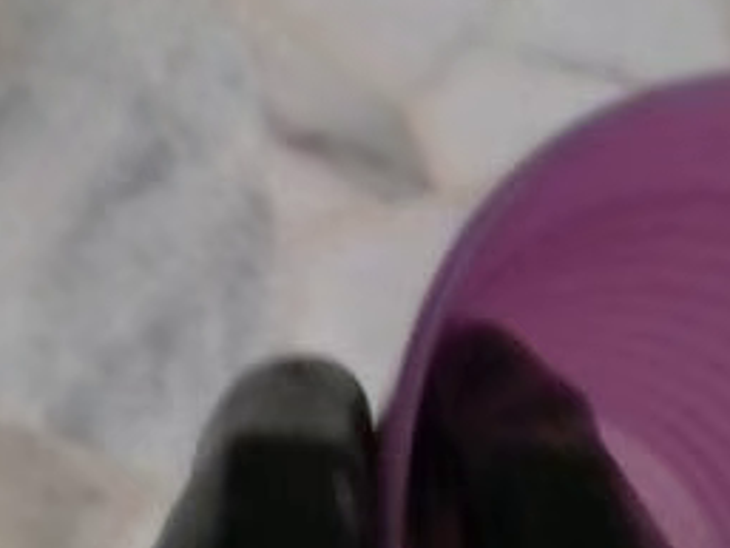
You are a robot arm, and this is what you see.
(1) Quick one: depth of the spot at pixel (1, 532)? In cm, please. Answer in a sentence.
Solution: The spot at pixel (1, 532) appears at a camera distance of 80.5cm.
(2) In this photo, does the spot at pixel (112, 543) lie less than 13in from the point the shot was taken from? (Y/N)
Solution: N.
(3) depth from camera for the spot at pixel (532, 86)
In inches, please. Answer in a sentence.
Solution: In camera coordinates, the spot at pixel (532, 86) has a depth of 29.8in.
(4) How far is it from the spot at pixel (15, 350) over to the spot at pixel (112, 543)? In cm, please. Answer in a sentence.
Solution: The estimated distance from the spot at pixel (112, 543) to the spot at pixel (15, 350) is 15.5cm.
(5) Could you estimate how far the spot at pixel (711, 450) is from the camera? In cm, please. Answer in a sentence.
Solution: Relative to the camera, the spot at pixel (711, 450) sits at a depth of 14.6cm.
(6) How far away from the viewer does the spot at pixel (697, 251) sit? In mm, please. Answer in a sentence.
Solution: The spot at pixel (697, 251) is at a depth of 124mm.
